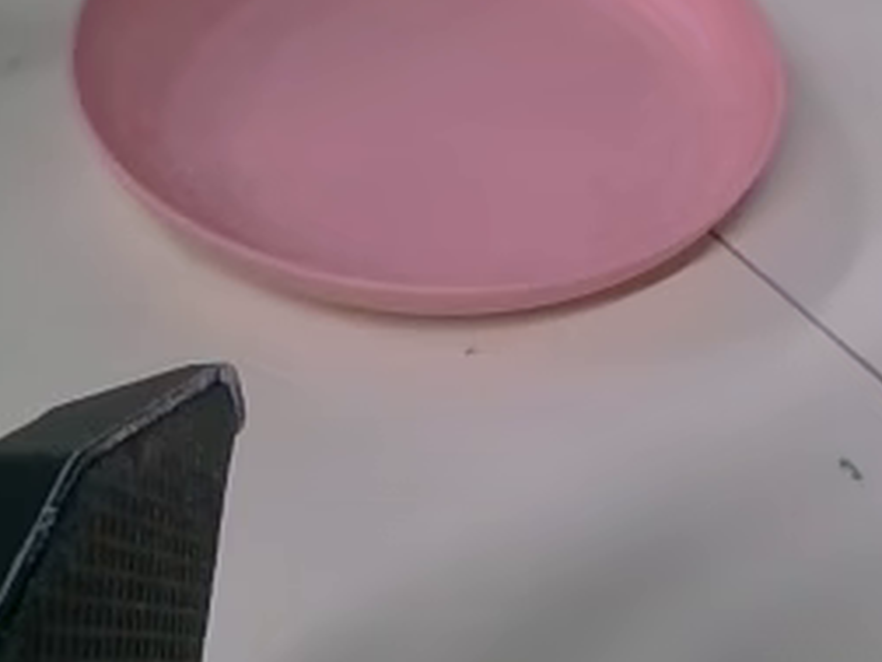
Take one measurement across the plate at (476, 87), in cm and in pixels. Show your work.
Physical size ≈ 19.7 cm
Edge pixels: (78, 87), (782, 87)
Size in pixels = 782 - 78 = 704 px
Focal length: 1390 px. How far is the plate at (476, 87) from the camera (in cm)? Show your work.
Depth = focal length × physical size / size in pixels = 1390 × 19.7 / 704 = 38.9 cm
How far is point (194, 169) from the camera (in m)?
0.37
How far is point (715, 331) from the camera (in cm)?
35.7
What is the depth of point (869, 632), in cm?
29.9
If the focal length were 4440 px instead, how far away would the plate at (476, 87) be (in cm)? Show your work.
Depth = focal length × physical size / size in pixels = 4440 × 19.7 / 704 = 124.2 cm
